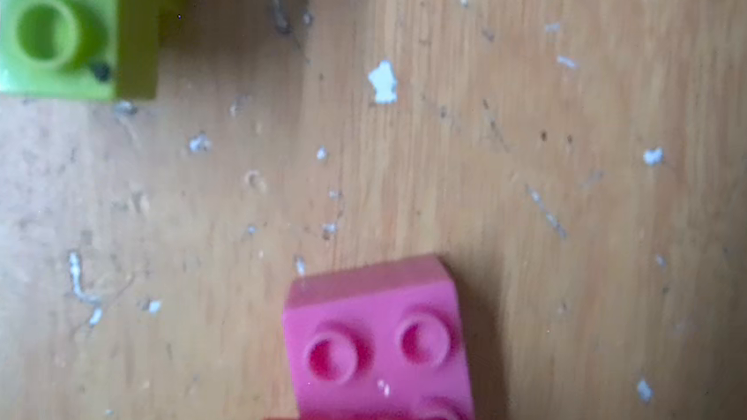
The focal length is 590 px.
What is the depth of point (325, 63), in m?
0.121
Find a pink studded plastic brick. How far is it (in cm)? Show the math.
Location: (376, 350)
Edges: (293, 378), (465, 353)
Size in the image = √((465 − 293)² + (378 − 353)²) = 174 px
Real size ≈ 2.9 cm
Distance = focal length × real size ÷ size in the image = 590 × 2.9 ÷ 174 = 9.8 cm
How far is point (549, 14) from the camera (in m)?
0.120
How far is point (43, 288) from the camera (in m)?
0.125
